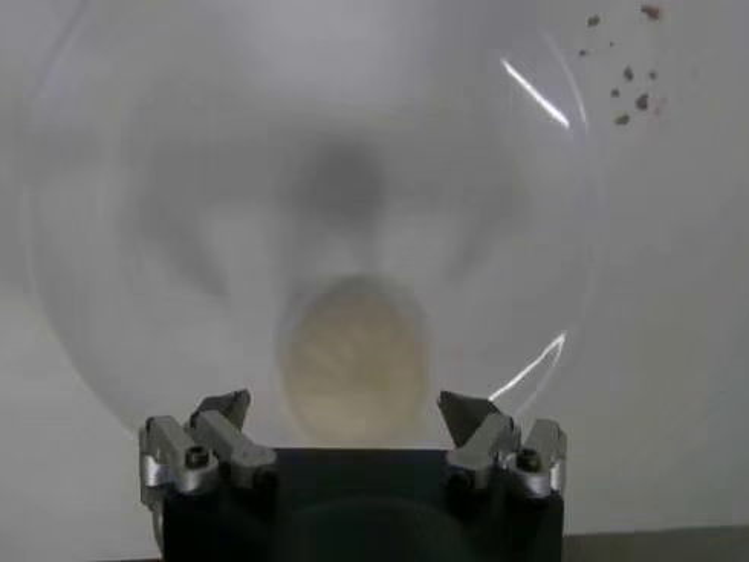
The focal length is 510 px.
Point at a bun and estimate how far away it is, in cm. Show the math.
Position in the image: (355, 344)
Edge pixels: (278, 358), (428, 358)
Apparent size = 428 - 278 = 150 px
True size ≈ 9.0 cm
Distance from the camera = focal length * true size / apparent size = 510 * 9.0 / 150 = 30.6 cm
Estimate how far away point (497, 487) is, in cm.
15.4
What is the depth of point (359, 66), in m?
0.283
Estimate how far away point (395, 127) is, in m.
0.289
